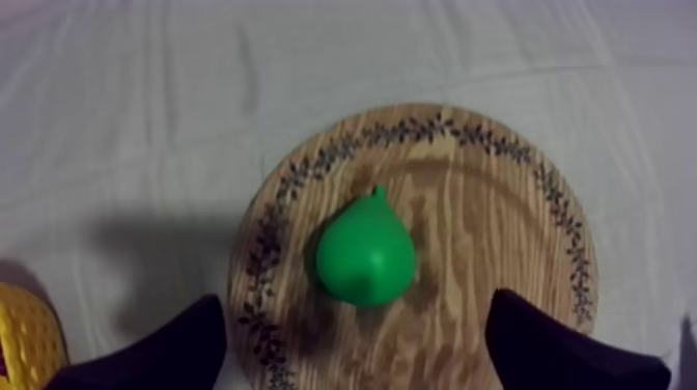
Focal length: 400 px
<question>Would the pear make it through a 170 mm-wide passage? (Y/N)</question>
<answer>Y</answer>
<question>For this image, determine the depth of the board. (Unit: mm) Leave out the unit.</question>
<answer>346</answer>
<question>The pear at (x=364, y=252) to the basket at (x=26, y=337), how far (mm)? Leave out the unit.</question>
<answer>258</answer>
